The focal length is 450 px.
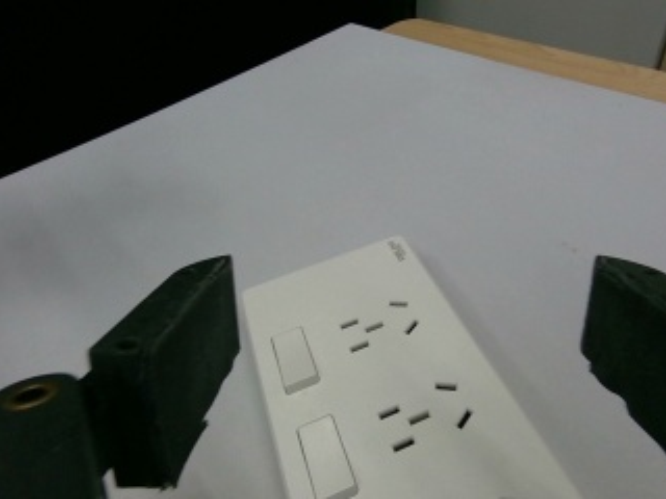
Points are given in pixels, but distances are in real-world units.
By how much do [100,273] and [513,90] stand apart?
13.02 inches

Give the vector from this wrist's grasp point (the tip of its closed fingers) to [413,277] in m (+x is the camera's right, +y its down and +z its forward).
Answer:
(0.019, 0.006, 0.094)

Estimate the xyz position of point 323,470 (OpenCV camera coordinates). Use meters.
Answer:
(-0.003, 0.074, 0.152)

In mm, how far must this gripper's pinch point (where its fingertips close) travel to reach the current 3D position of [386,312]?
85

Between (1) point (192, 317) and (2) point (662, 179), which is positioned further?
(2) point (662, 179)

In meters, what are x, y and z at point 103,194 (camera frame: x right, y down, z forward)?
(-0.170, -0.041, 0.349)

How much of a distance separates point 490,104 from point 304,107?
0.157 metres

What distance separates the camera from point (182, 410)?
76 mm

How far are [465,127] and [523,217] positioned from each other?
4.20 inches

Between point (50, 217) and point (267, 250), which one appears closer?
point (267, 250)

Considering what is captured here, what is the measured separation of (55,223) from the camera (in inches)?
13.09

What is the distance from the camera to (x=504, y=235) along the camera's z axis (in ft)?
0.809

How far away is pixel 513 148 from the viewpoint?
0.995 ft

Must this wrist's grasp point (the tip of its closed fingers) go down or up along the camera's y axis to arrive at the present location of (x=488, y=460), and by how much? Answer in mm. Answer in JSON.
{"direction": "down", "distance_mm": 63}

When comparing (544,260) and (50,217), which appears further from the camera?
(50,217)

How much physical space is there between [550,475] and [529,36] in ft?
5.024

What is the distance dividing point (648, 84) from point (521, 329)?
306mm

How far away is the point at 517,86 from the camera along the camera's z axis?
364mm

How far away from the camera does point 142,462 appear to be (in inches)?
2.79

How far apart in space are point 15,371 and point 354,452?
189mm

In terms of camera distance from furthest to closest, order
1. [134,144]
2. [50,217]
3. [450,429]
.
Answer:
[134,144] > [50,217] > [450,429]

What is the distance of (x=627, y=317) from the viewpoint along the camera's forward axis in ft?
0.263

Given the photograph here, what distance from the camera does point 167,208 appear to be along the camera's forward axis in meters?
0.322

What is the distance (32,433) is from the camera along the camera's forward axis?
0.058 meters

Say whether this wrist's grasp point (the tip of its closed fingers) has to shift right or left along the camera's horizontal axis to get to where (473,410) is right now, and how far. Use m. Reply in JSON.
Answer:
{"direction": "right", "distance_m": 0.032}

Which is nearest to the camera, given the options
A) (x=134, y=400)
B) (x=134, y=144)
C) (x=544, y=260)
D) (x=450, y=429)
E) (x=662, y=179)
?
(x=134, y=400)

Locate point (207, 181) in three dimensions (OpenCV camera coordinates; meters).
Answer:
(-0.091, -0.049, 0.339)
